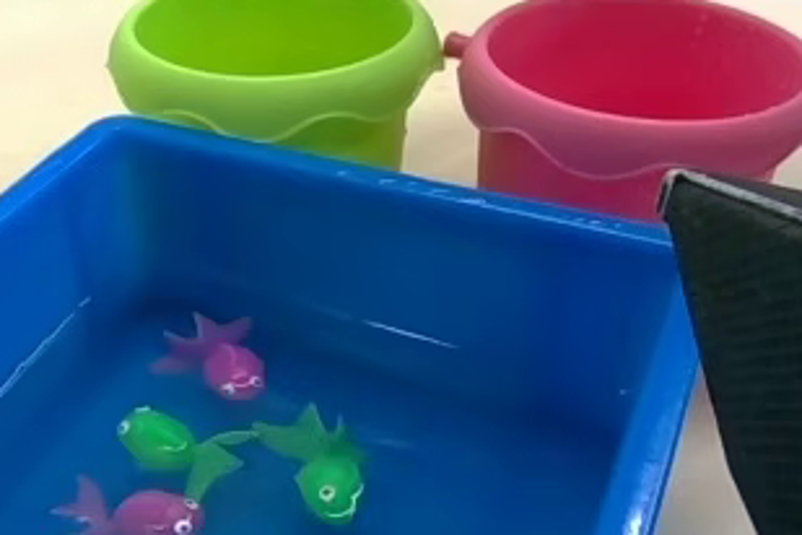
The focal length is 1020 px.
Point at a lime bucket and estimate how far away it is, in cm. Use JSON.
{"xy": [304, 22], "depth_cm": 41.9}
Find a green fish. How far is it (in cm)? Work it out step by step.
Location: (159, 442)
Edge pixels: (122, 442), (238, 469)
Apparent size = √((238 − 122)² + (469 − 442)²) = 119 px
Real size ≈ 3.4 cm
Distance = focal length × real size / apparent size = 1020 × 3.4 / 119 = 29.1 cm
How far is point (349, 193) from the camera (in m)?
0.303
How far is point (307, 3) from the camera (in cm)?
41.8
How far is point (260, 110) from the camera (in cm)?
33.4
